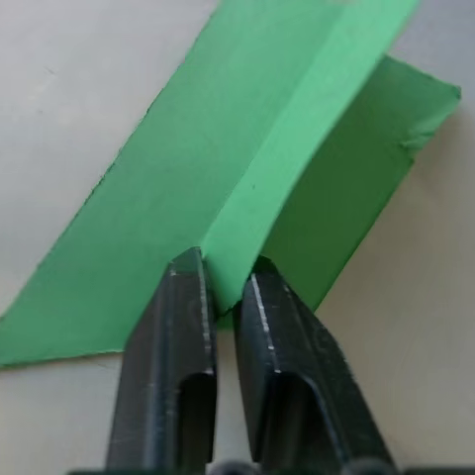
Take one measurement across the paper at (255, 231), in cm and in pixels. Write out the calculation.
Actual size ≈ 7.3 cm
Edge pixels: (128, 141), (329, 284)
Apparent size = √((329 − 128)² + (284 − 141)²) = 247 px
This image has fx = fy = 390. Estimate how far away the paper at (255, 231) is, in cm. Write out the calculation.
Distance from the camera = focal length × actual size / apparent size = 390 × 7.3 / 247 = 11.5 cm
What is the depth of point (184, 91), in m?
0.127
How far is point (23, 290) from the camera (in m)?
0.109
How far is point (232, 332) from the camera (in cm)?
10.2
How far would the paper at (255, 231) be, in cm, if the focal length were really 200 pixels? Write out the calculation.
Distance from the camera = focal length × actual size / apparent size = 200 × 7.3 / 247 = 5.9 cm
